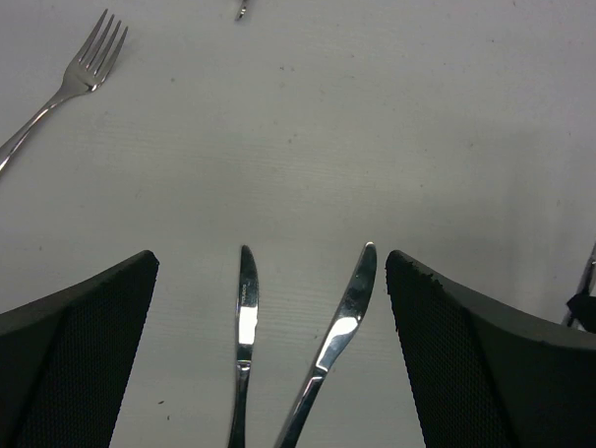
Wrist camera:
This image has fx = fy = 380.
Q: If the robot pushed the straight knife at (247, 320) sideways toward the slanted knife at (345, 305), would it push to the left or right, as seen by the camera?
A: right
Q: Starting your eye at the straight knife at (247, 320) in the image and moving it to the slanted knife at (345, 305), does your gaze move left or right?
A: right
